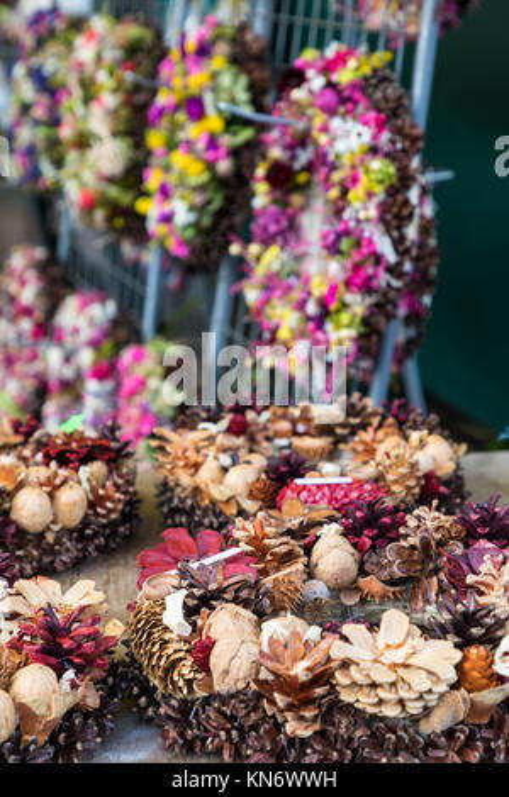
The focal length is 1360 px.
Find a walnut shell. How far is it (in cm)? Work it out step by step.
Position in the image: (36, 701)
Edge pixels: (33, 665), (39, 743)
Size in the image = √((39 − 33)² + (743 − 665)²) = 78 px
True size ≈ 3.9 cm
Depth = focal length × true size ÷ size in the image = 1360 × 3.9 ÷ 78 = 68.0 cm
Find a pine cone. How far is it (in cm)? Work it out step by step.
Position in the image: (392, 667)
Edge pixels: (331, 655), (455, 674)
Size in the image = √((455 − 331)² + (674 − 655)²) = 125 px
True size ≈ 6.2 cm
Depth = focal length × true size ÷ size in the image = 1360 × 6.2 ÷ 125 = 67.5 cm
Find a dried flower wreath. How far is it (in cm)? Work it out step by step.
Position in the image: (341, 212)
Edge pixels: (341, 46), (352, 372)
Size in the image = √((352 − 341)² + (372 − 46)²) = 326 px
True size ≈ 31.2 cm
Depth = focal length × true size ÷ size in the image = 1360 × 31.2 ÷ 326 = 130.2 cm
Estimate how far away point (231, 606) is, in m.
0.716
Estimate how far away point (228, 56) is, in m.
1.524
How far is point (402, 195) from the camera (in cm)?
124.9
